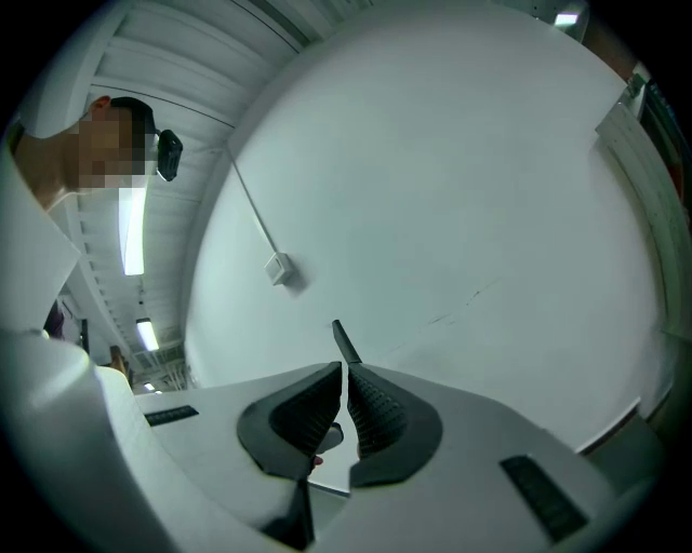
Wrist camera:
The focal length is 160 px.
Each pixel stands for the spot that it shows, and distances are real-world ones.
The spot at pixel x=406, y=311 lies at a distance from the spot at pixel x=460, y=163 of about 38.6cm.
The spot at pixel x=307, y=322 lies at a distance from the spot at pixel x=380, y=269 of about 30.5cm.
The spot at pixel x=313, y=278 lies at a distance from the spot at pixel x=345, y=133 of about 48.3cm.
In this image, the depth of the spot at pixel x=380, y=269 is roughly 41.1cm.
